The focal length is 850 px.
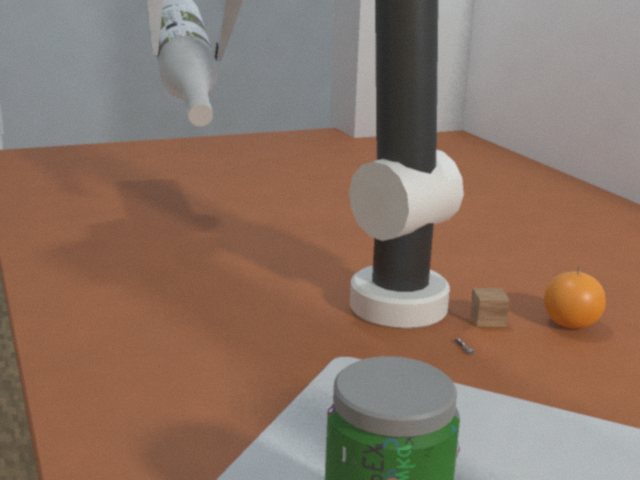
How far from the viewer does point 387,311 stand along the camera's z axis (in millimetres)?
916

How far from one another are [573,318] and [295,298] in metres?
0.309

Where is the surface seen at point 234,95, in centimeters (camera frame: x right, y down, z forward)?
(-31.6, -53.4, 315.9)

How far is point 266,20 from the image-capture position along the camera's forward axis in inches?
119.90

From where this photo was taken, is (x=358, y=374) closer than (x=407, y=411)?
No

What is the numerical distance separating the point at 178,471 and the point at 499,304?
411 mm

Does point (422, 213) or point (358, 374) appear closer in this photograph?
point (358, 374)

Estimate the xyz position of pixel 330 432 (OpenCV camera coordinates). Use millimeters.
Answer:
(7, 121, 537)

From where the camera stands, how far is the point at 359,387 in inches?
21.06

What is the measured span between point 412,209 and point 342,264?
0.790 feet

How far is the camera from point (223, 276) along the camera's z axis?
104.4 centimetres

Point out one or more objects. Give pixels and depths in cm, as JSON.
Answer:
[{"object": "jar", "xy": [392, 422], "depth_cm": 50.5}]

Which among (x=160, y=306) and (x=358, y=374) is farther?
(x=160, y=306)

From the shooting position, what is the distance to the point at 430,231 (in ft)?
3.023

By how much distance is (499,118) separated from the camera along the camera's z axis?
1.703 m

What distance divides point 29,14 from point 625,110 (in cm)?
247.6

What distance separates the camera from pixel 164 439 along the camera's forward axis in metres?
0.715

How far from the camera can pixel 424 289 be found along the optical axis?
939mm
